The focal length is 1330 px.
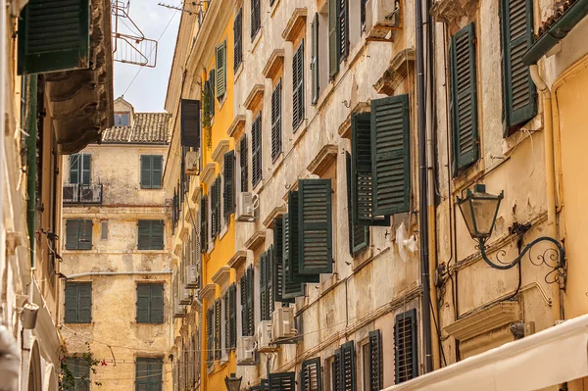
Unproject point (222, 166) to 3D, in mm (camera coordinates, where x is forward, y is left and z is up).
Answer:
(30281, 1617, 669)

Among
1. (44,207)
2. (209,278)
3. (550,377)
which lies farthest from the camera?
(209,278)

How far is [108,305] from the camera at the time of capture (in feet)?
160

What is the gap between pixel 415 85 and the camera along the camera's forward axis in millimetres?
15047

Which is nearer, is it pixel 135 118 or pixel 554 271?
pixel 554 271

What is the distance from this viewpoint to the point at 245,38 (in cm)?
2858

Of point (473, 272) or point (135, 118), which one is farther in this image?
point (135, 118)

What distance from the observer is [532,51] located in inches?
422

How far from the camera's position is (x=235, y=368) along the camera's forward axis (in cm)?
2823

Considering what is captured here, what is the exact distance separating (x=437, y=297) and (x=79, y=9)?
509 cm

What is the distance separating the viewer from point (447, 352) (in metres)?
13.8

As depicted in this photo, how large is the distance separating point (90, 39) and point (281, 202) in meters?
9.59

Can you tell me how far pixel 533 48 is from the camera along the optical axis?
10680mm

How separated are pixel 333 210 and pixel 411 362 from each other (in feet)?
15.3

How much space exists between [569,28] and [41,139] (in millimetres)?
7229

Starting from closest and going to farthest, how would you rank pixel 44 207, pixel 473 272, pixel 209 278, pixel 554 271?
pixel 554 271
pixel 473 272
pixel 44 207
pixel 209 278

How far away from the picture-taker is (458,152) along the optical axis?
1333 cm

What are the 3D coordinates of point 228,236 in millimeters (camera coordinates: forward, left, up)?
(29734, 1457, -920)

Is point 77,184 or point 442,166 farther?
point 77,184

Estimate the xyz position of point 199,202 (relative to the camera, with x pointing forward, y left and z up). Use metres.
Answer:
(35.91, 2.55, -0.19)

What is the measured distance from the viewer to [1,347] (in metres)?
6.15

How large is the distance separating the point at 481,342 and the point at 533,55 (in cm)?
320

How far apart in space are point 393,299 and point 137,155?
36.3 meters
